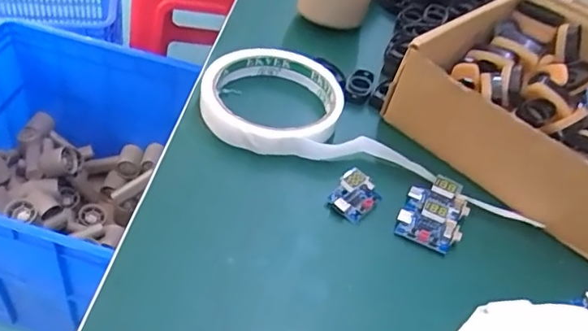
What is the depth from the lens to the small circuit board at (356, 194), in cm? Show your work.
Edge pixels: (369, 177), (340, 216)
Real size parallel to the image plane ≈ 2.8 cm
Apparent size = sqrt((369 - 340)^2 + (216 - 177)^2) = 49 px
Focal length ≈ 530 px
Depth = focal length * real size / apparent size = 530 * 2.8 / 49 = 30.3 cm
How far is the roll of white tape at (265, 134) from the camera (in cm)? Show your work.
Edge pixels: (198, 100), (343, 100)
Real size parallel to the image plane ≈ 9.5 cm
Apparent size = 343 - 198 = 145 px
Depth = focal length * real size / apparent size = 530 * 9.5 / 145 = 34.7 cm
